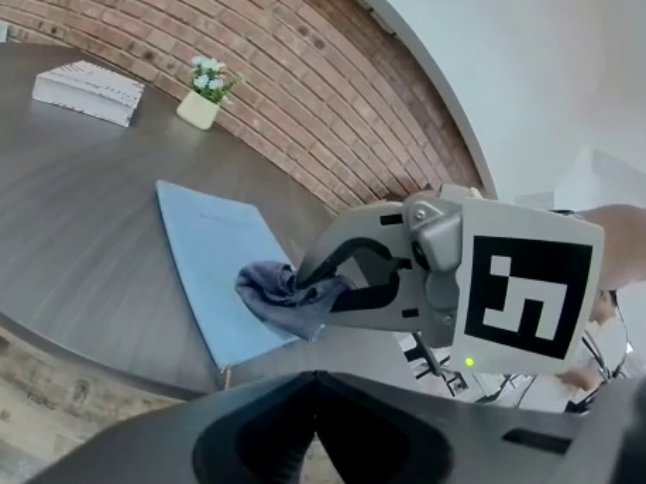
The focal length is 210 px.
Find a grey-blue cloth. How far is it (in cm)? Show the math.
Position in the image: (267, 287)
Edges: (242, 270), (329, 310)
Apparent span = √((329 − 242)² + (310 − 270)²) = 96 px
Real span ≈ 8.0 cm
Depth = focal length × real span / apparent span = 210 × 8.0 / 96 = 17.5 cm
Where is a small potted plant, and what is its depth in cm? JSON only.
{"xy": [210, 82], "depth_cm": 39.3}
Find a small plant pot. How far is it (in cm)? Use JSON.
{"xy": [195, 109], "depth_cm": 43.5}
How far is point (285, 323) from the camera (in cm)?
15.8
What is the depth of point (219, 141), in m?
0.501
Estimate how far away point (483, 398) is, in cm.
72.2
